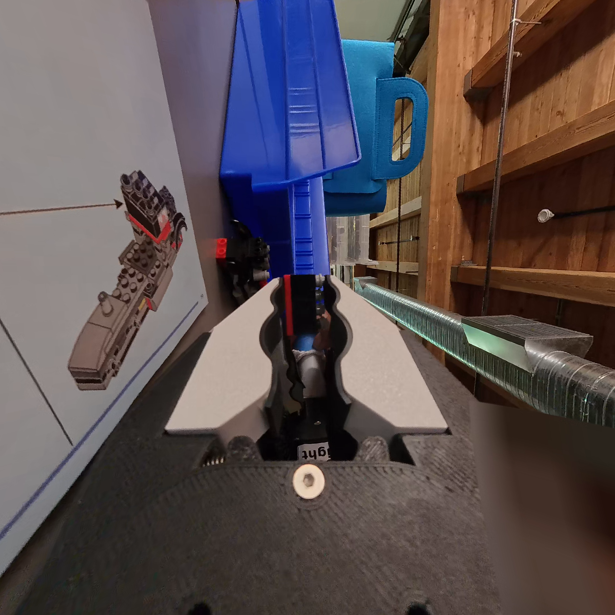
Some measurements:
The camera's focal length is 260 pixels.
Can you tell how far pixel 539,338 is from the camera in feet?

around 5.8 feet

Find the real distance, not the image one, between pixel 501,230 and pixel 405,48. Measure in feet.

around 13.4 feet

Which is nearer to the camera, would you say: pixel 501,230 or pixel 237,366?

pixel 237,366

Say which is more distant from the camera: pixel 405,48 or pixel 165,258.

pixel 405,48

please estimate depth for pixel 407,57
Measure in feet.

around 16.1 feet

